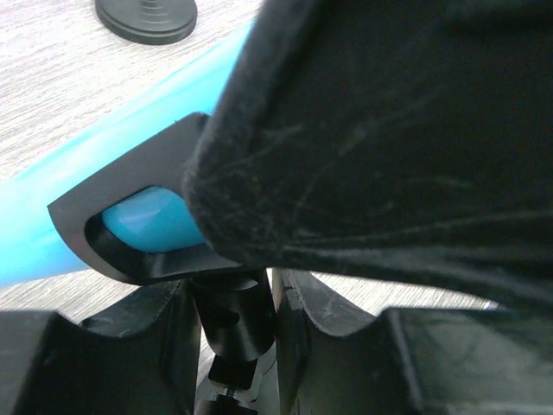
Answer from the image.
Prompt: Report the depth value at the spot at pixel <379, 347>.
Response: approximately 3.8 cm

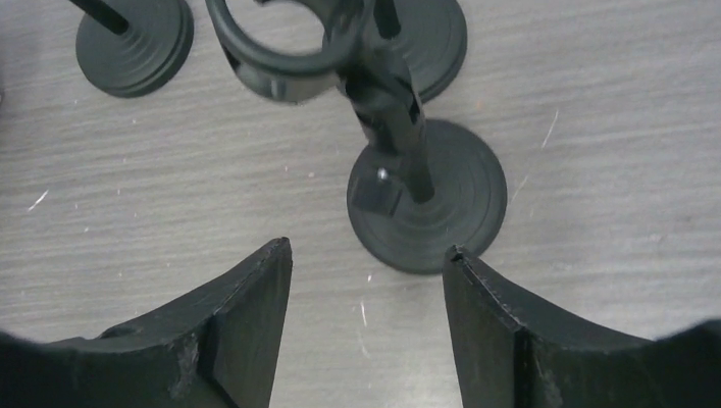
Prompt: Report the depth value at the spot at pixel <252, 159>.
Response: approximately 35.5 cm

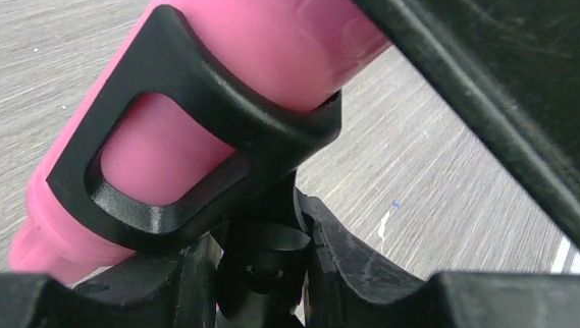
Prompt: Report the depth value at the spot at pixel <351, 275>.
Response: approximately 8.1 cm

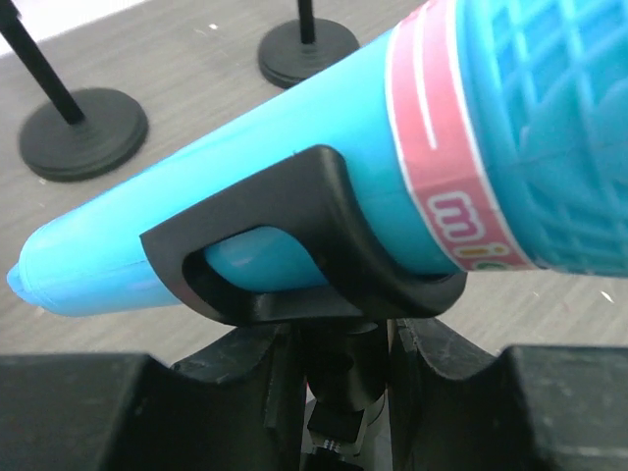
Prompt: Report the depth value at the spot at pixel <326, 389>.
Response: approximately 10.9 cm

